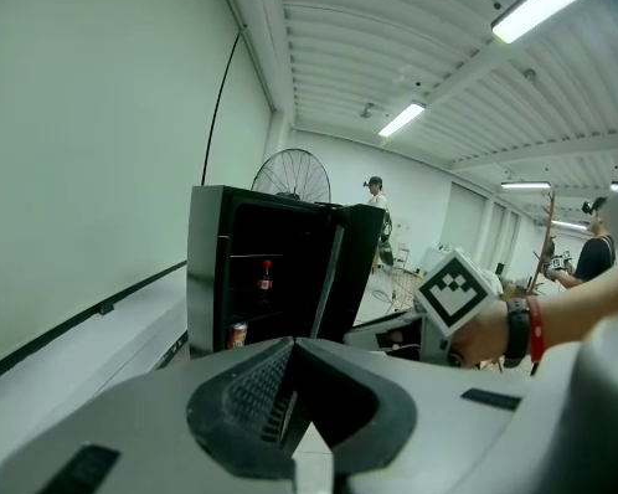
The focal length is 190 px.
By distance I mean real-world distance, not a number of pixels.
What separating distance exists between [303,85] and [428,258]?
14.568 ft

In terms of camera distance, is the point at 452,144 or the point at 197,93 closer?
the point at 197,93

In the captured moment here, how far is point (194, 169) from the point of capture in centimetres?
113.2

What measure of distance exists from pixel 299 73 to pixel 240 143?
145.3cm

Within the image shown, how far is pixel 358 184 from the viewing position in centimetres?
390.5

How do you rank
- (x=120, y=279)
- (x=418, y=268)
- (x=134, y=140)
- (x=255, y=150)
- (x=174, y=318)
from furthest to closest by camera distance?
(x=418, y=268) > (x=255, y=150) > (x=174, y=318) > (x=120, y=279) > (x=134, y=140)

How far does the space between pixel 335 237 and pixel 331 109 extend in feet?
11.27

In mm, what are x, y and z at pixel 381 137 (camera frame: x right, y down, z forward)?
(1569, -2307, 3541)

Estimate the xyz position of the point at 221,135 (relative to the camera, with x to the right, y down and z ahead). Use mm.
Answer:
(-750, -982, 1390)

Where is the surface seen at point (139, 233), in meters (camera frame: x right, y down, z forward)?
(-0.877, -0.068, 0.753)

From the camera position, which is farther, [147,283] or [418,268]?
[418,268]

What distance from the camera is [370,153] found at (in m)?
3.79

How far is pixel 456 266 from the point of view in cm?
16.8

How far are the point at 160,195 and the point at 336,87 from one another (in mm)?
2820

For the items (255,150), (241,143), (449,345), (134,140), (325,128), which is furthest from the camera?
(325,128)

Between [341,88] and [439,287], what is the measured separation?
10.498 ft

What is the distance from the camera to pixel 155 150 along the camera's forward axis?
0.73m

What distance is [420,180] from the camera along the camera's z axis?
12.898ft

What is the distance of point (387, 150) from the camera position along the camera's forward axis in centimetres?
377.3

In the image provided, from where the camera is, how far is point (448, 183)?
13.022 feet

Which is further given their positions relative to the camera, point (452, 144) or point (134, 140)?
point (452, 144)

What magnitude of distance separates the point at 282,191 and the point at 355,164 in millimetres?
3093

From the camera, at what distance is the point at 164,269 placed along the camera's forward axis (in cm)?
101.1
